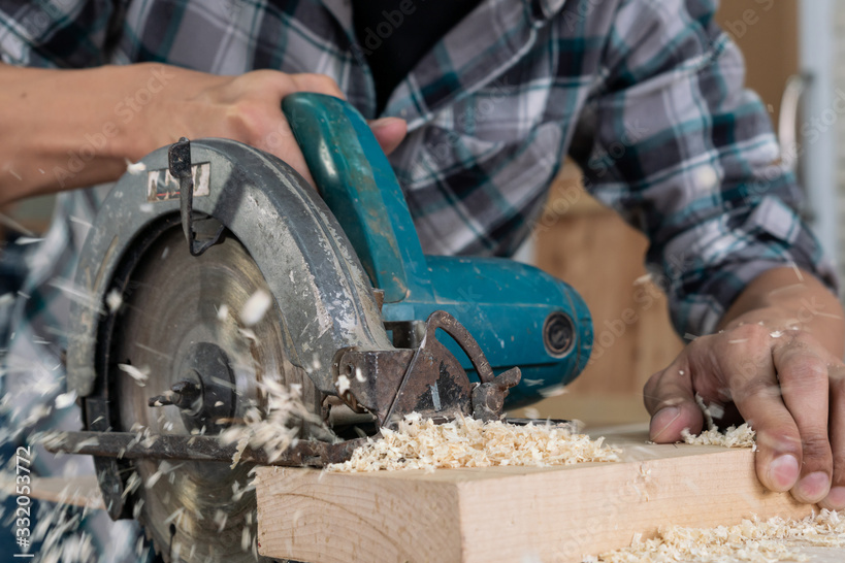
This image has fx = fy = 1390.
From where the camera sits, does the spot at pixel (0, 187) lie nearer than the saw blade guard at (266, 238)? nope
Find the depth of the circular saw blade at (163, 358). roughly 75.6 cm
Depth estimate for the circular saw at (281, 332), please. roughly 69.0 cm
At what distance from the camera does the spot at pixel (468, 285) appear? roughly 76.3 cm
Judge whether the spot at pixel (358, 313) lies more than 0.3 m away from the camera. yep
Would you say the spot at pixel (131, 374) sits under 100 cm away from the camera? yep
